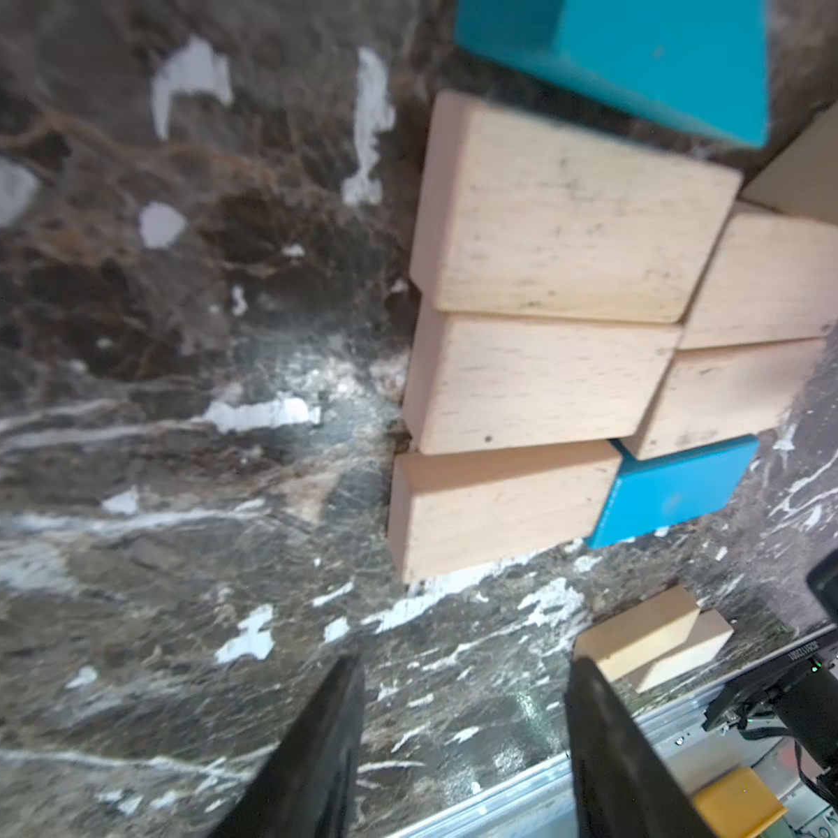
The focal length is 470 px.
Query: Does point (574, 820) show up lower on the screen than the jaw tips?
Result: Yes.
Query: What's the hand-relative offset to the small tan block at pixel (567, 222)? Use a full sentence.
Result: The move that takes the tool tip to the small tan block at pixel (567, 222), in its own frame, is 0.7 inches to the right, 3.1 inches up and 0.9 inches forward.
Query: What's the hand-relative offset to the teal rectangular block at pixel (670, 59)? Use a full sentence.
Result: The move that takes the tool tip to the teal rectangular block at pixel (670, 59), in its own frame, is 0.9 inches to the right, 3.9 inches up and 0.2 inches forward.
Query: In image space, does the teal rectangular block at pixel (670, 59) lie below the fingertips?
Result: No.
